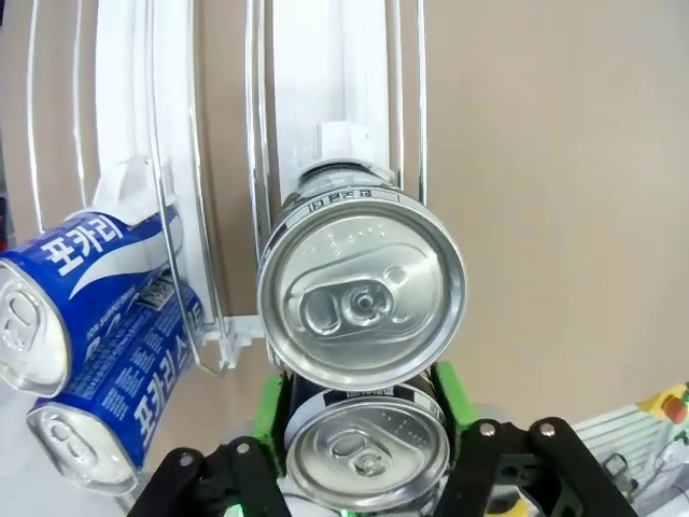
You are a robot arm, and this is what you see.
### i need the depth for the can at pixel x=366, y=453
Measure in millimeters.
112 mm

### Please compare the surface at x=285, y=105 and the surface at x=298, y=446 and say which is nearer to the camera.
The surface at x=298, y=446

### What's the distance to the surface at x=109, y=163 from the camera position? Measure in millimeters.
205 mm

